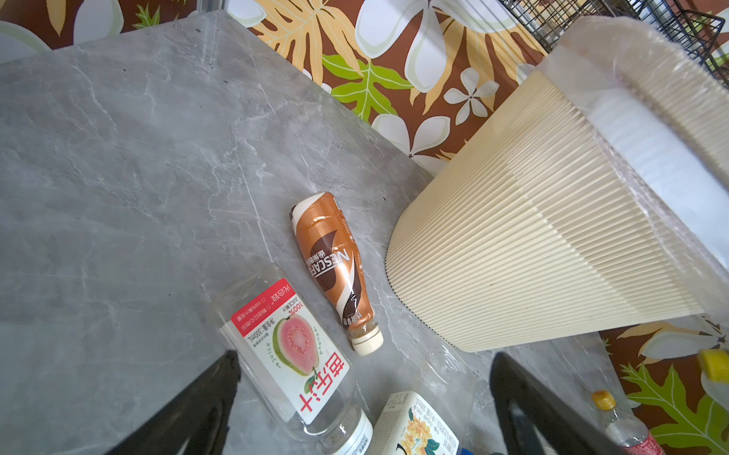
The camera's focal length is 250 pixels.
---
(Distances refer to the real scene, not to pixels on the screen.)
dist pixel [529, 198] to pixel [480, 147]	94 mm
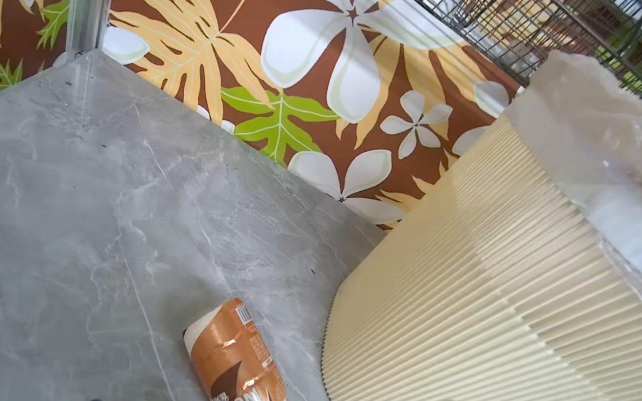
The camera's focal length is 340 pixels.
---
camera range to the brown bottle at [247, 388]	232 mm
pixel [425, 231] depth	311 mm
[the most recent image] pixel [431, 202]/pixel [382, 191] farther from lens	pixel [382, 191]
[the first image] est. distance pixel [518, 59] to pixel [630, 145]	387 mm
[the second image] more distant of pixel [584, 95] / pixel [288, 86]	pixel [288, 86]
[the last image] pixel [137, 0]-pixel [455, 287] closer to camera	pixel [455, 287]
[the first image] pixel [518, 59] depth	453 mm
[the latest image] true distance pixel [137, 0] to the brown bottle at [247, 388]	506 mm
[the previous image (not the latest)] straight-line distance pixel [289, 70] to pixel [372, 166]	234 mm
